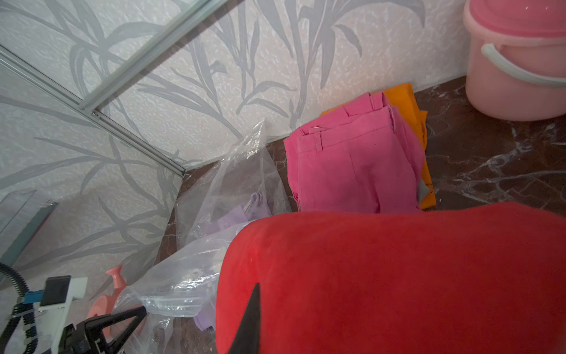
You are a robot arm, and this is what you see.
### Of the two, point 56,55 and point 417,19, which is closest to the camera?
point 417,19

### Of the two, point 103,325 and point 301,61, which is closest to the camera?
point 103,325

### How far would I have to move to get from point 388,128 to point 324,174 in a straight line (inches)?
approx. 5.6 inches

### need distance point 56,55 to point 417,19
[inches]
approx. 35.5 inches

